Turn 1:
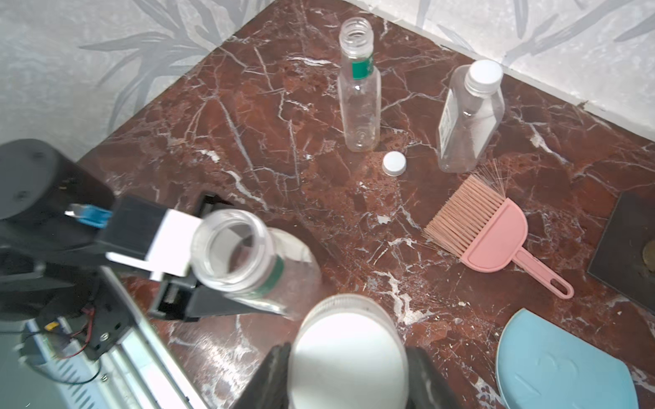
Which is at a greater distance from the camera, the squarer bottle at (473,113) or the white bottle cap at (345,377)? squarer bottle
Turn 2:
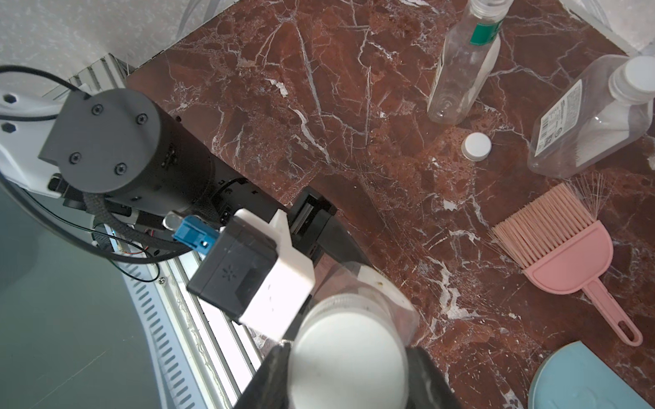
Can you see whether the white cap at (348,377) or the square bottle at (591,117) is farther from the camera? square bottle
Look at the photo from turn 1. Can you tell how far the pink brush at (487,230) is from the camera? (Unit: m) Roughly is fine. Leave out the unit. 0.41
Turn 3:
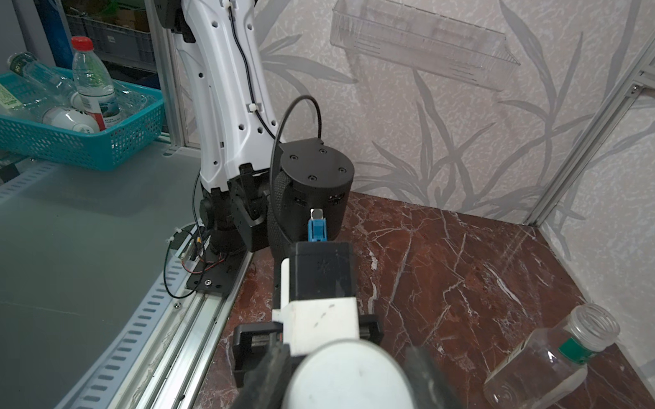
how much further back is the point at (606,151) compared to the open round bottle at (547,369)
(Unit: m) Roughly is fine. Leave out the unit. 0.28
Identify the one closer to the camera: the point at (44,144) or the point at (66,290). point at (66,290)
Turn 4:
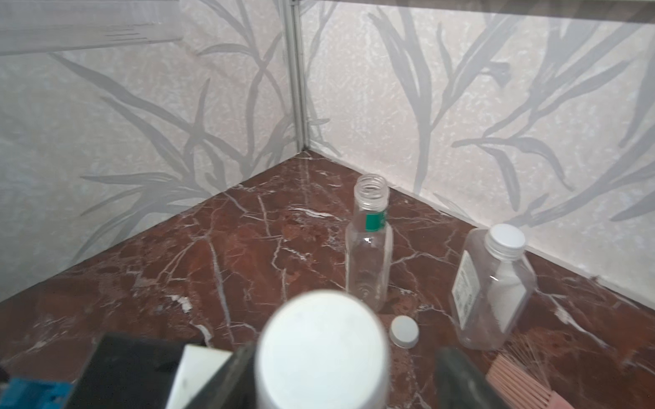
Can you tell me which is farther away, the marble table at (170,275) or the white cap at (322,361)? marble table
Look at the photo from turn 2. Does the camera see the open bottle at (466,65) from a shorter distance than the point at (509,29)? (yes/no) Yes.
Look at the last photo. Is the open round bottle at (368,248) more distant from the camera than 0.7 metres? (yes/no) No.
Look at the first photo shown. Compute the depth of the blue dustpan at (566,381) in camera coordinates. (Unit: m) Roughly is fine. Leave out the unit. 0.33
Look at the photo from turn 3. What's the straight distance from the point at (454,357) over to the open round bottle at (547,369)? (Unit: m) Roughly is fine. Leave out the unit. 0.15
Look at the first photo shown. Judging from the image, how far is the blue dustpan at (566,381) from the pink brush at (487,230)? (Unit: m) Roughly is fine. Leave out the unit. 0.19
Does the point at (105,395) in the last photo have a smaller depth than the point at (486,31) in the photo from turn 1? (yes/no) Yes.
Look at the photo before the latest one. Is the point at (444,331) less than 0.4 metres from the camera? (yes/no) No.
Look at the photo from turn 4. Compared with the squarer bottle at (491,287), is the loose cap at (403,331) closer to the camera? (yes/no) No.
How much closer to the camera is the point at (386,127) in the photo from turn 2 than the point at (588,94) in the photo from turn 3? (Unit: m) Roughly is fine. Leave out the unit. 0.14
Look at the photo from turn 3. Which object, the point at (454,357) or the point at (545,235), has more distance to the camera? point at (545,235)
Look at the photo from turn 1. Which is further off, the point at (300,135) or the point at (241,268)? point at (300,135)
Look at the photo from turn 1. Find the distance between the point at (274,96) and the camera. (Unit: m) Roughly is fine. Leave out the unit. 0.58
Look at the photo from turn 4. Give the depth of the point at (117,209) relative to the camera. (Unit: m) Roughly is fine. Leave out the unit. 0.61
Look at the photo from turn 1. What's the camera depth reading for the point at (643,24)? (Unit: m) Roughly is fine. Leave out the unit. 0.37
